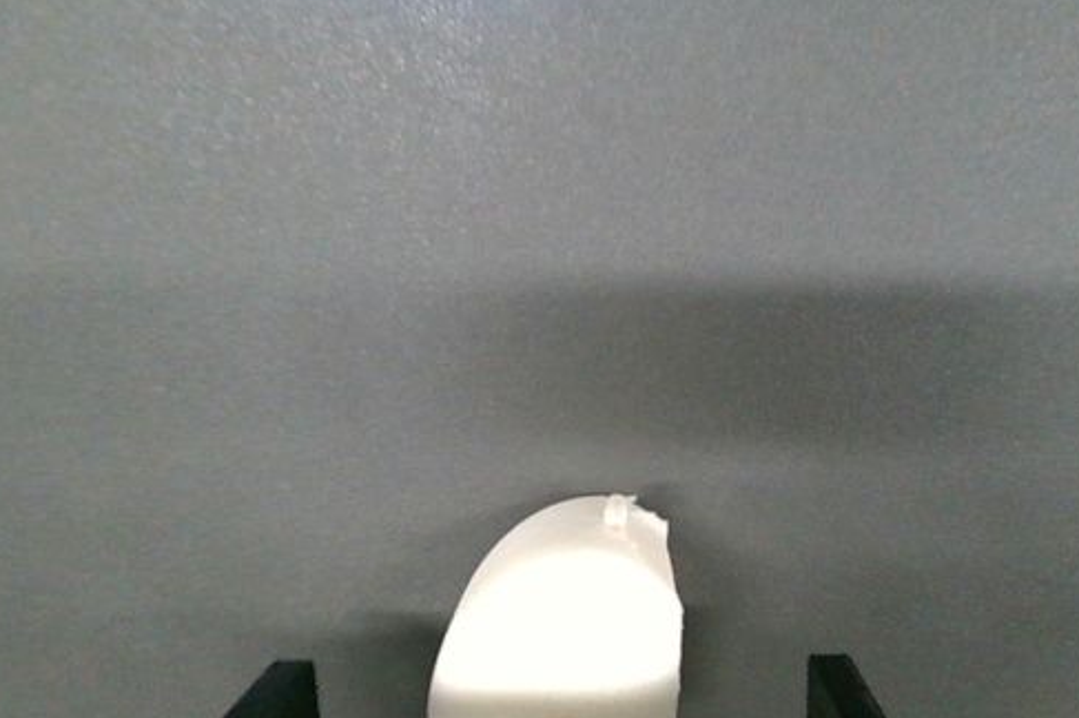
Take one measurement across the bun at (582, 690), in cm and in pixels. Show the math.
Real span ≈ 4.1 cm
Endpoints: (431, 682), (679, 696)
Span in pixels = sqrt((679 - 431)^2 + (696 - 682)^2) = 248 px
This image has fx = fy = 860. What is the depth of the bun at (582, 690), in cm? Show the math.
Depth = focal length * real span / span in pixels = 860 * 4.1 / 248 = 14.2 cm
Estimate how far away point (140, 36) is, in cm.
14.9
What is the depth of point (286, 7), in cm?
14.8
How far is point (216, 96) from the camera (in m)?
0.151
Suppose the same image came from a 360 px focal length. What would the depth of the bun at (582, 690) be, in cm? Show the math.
Depth = focal length * real span / span in pixels = 360 * 4.1 / 248 = 6.0 cm
